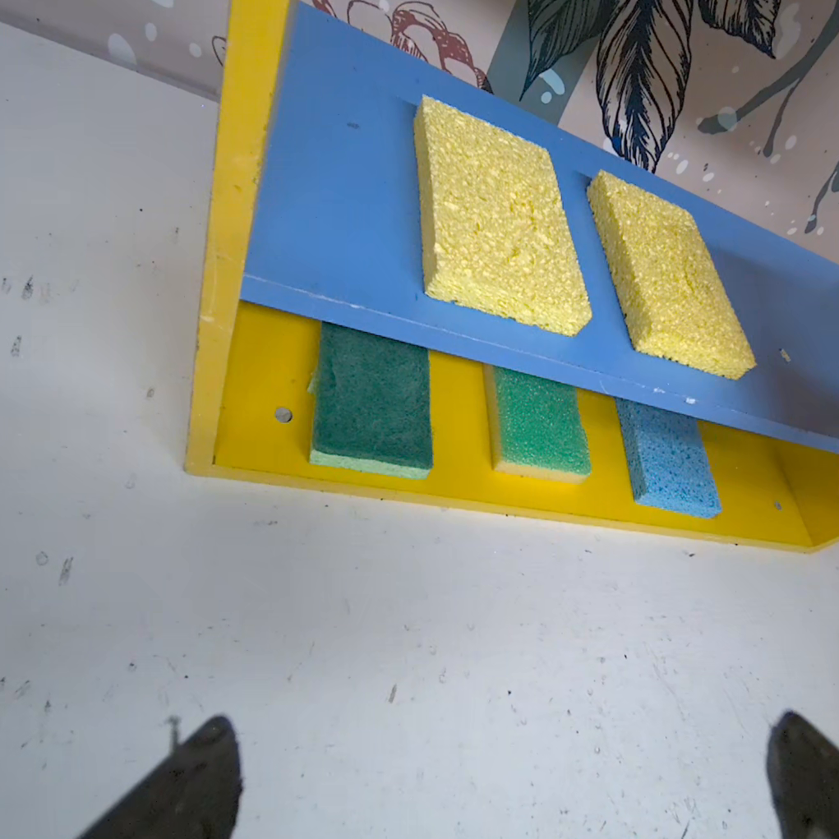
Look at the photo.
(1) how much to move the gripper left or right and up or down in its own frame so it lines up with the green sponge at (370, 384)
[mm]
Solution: 79 millimeters left, then 44 millimeters down
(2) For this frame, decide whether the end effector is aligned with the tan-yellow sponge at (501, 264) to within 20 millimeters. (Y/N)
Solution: N
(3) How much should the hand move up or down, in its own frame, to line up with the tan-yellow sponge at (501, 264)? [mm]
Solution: 37 millimeters up
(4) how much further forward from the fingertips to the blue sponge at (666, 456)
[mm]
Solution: 318 millimeters
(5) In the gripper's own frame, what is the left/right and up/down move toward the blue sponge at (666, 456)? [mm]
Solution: 130 millimeters right, then 132 millimeters down
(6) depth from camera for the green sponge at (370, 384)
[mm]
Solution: 336 millimeters
